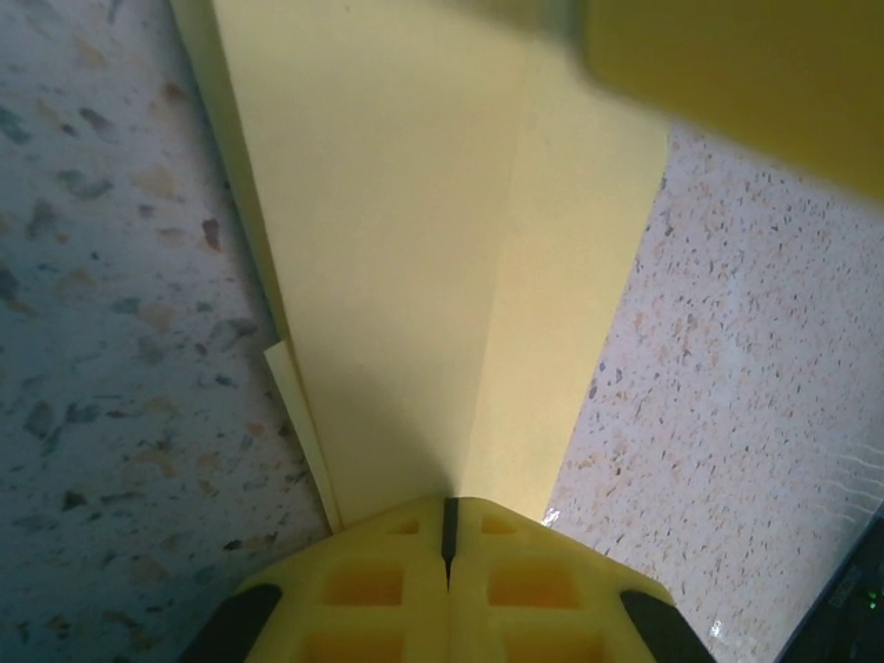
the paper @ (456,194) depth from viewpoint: 8.3 centimeters.
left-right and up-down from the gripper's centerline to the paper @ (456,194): 0.1 centimeters right, 5.4 centimeters up.
